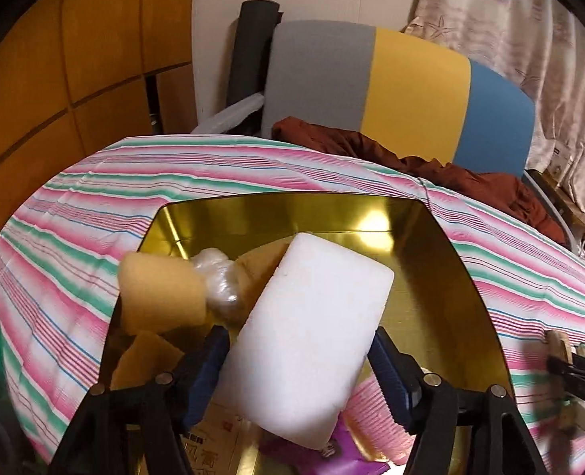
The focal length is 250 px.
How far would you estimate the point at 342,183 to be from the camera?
34.3 cm

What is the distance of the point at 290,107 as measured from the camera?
2.745ft

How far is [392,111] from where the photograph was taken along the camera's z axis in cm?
74.3

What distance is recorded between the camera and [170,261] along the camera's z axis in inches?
6.37

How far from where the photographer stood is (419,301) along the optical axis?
21.0 centimetres

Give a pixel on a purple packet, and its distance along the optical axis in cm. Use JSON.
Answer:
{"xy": [339, 468], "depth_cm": 8.4}

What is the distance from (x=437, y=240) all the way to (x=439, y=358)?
111 millimetres

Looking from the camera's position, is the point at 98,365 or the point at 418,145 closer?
the point at 98,365

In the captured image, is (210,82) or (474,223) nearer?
(474,223)

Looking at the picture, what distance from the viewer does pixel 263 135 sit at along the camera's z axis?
0.921 meters

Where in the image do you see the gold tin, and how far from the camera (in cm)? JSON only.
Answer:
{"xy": [450, 288], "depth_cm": 18.6}

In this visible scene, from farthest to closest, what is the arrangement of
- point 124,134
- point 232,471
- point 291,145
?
point 124,134 > point 291,145 > point 232,471

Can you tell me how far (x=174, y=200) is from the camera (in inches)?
12.23

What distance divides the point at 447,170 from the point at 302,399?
46.0 cm

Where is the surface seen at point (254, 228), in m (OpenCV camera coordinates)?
(-0.039, -0.010, 0.256)

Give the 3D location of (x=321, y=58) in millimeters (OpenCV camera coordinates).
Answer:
(98, -654, 713)

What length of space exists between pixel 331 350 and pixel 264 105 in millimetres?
952

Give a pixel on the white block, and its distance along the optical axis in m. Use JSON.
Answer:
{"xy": [311, 340], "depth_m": 0.099}

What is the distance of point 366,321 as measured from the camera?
104mm
